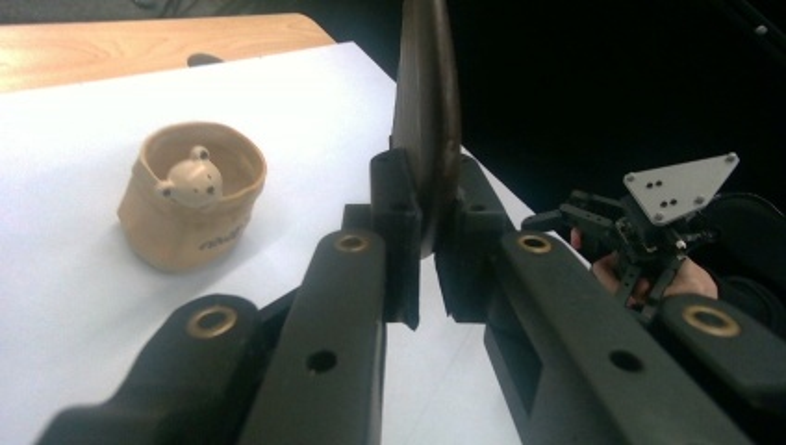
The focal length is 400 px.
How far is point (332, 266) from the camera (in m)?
0.074
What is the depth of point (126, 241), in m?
0.279
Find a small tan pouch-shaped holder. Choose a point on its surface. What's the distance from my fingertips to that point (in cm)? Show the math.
Where the fingertips would meet: pixel (410, 205), depth ≈ 10.8 cm
Small tan pouch-shaped holder: pixel (180, 236), depth ≈ 25.2 cm
Ahead = object depth - fingertip depth = 25.2 - 10.8 = 14.4 cm
Right of the fingertips ≈ -13.8 cm
Down from the fingertips ≈ 1.3 cm
Distance = √(ahead² + right² + down²) = √(14.4² + (-13.8)² + 1.3²) = 20.0 cm
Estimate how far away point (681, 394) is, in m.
0.047
